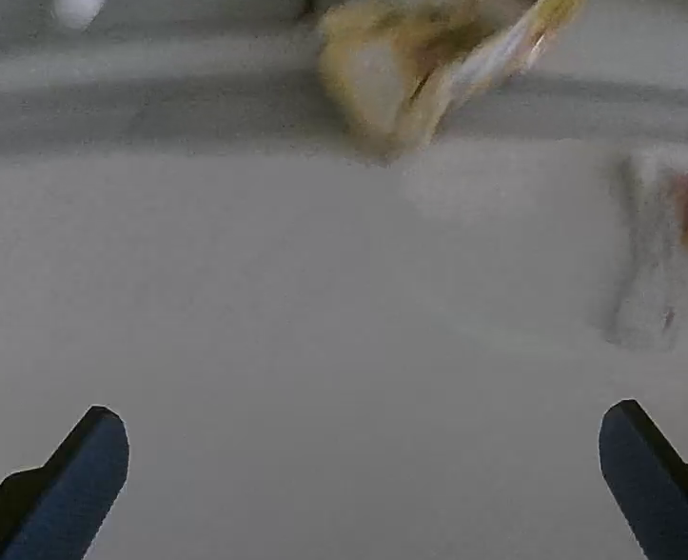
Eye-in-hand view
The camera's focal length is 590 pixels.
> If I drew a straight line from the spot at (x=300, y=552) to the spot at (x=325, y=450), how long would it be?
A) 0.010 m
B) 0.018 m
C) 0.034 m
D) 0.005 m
C
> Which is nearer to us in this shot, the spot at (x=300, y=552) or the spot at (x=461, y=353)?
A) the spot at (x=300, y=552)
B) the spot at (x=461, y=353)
A
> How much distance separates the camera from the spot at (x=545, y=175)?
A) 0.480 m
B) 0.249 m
B
